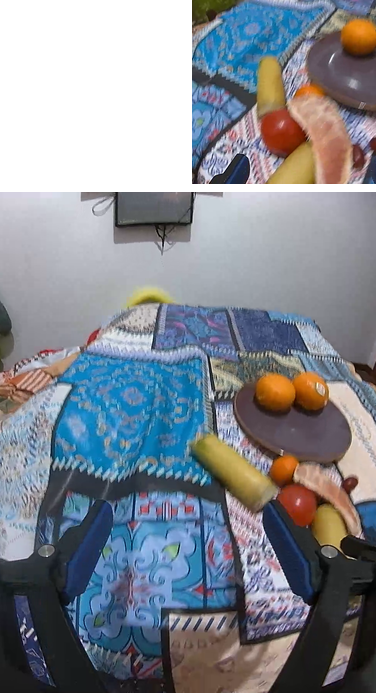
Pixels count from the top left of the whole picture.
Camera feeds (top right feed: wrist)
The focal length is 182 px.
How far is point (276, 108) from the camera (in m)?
0.200
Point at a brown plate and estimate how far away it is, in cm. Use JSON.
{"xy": [373, 90], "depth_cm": 22.9}
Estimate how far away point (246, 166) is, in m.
0.099
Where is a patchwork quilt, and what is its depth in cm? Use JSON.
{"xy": [244, 40], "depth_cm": 31.9}
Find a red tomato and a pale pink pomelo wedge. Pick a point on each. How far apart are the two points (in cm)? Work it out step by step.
Red tomato: pixel (282, 132), depth ≈ 17.2 cm
Pale pink pomelo wedge: pixel (329, 143), depth ≈ 16.0 cm
Offset in the image plane ≈ 4.4 cm
Depth offset = 17.2 - 16.0 = 1.2 cm
Distance = √(offset in the image plane² + depth offset²) = √(4.4² + 1.2²) = 4.6 cm
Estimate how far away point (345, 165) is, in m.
0.155
